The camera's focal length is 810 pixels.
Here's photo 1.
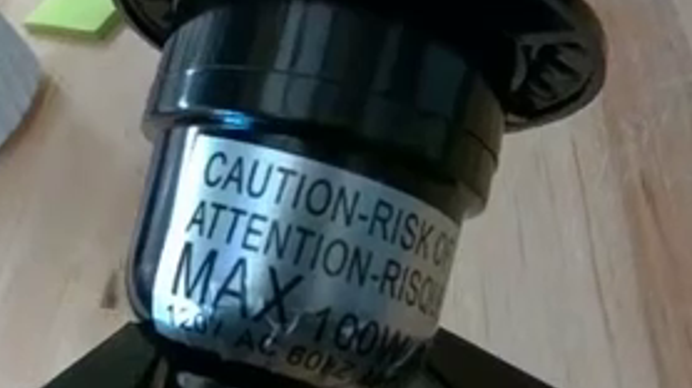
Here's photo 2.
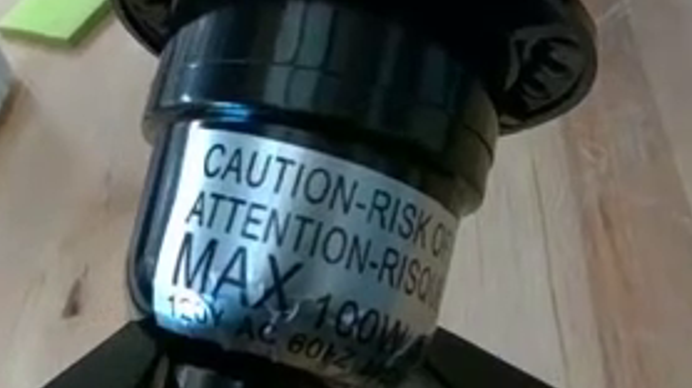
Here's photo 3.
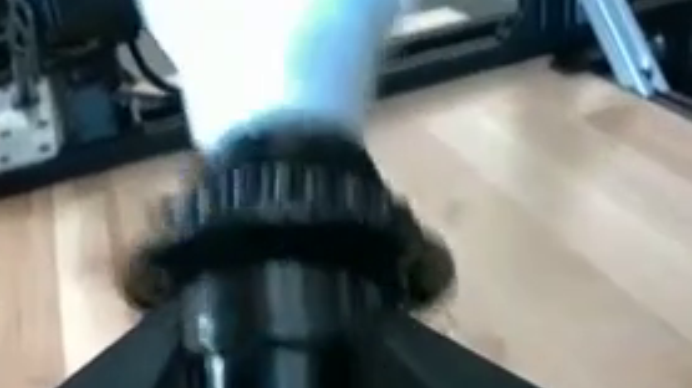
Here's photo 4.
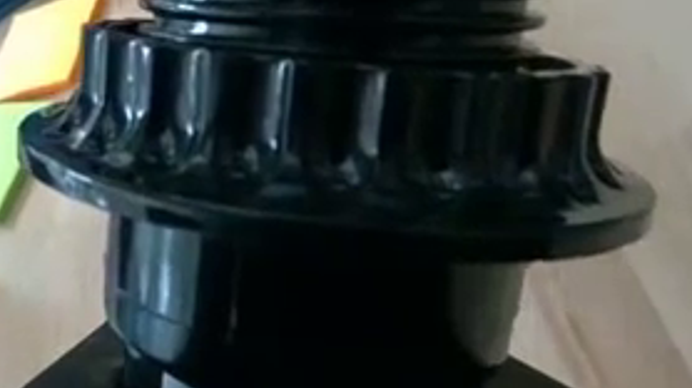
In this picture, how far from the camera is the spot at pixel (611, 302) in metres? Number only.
0.249
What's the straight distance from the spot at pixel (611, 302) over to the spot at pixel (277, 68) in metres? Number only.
0.206
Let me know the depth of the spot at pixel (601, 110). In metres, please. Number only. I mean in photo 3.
0.581
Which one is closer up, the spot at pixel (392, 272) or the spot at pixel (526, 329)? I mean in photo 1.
spot at pixel (392, 272)
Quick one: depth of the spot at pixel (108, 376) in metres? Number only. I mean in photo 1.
0.079
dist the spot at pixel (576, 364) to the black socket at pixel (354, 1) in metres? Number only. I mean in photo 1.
0.159
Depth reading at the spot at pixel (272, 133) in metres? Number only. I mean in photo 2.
0.078
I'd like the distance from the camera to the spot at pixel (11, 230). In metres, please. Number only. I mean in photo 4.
0.391
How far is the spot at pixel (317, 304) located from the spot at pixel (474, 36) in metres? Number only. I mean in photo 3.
0.609
